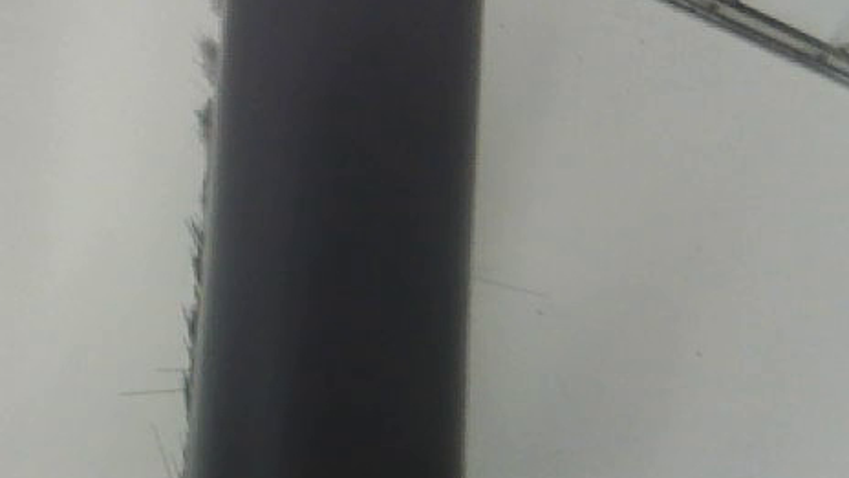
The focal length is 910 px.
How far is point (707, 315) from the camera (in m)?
0.274
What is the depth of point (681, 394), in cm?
27.5
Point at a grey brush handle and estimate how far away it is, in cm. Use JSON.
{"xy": [330, 392], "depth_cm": 10.2}
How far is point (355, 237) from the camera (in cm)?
10.5
